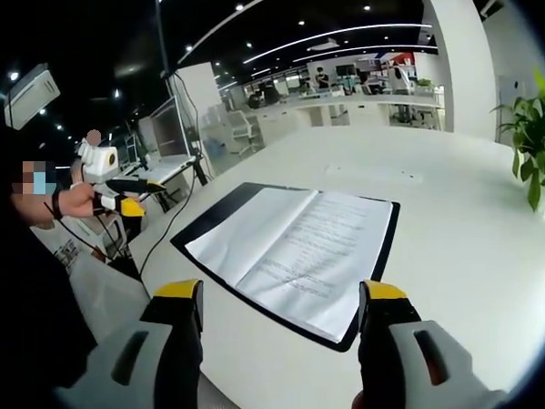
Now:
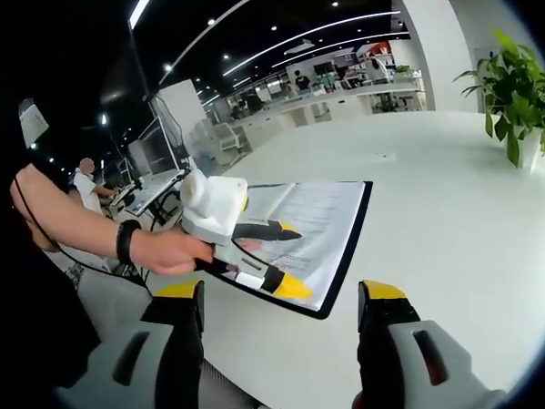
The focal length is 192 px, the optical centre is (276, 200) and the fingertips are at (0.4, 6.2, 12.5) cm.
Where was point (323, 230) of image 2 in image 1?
[349, 253]
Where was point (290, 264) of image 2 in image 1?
[312, 288]
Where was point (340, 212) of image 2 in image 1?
[367, 234]
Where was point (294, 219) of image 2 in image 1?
[316, 235]
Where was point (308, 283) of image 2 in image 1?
[331, 313]
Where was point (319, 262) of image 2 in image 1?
[344, 290]
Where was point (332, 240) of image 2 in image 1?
[358, 265]
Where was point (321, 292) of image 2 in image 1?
[344, 324]
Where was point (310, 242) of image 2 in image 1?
[334, 265]
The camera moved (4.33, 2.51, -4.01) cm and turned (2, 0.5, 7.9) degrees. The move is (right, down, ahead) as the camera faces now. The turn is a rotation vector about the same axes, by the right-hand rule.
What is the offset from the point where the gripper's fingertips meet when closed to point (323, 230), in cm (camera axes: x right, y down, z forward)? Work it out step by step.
Match in image 1: (349, 253)
Lens distortion: too large to triangulate
Depth ≈ 32.4 cm
Right of the camera ≈ 8.1 cm
Down from the camera ≈ 5.2 cm
Offset = (right, down, depth) − fingertips = (8.1, 5.2, 32.4) − (0.4, 6.2, 12.5) = (7.7, -1.0, 19.9) cm
Would the fingertips close on that exact spot? no
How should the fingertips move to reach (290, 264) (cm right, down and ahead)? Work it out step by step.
Match in image 1: (312, 288)
Lens distortion: too large to triangulate
Depth ≈ 28.4 cm
Right of the camera ≈ 2.2 cm
Down from the camera ≈ 9.8 cm
Offset = (right, down, depth) − fingertips = (2.2, 9.8, 28.4) − (0.4, 6.2, 12.5) = (1.8, 3.6, 15.9) cm
Would the fingertips close on that exact spot? no
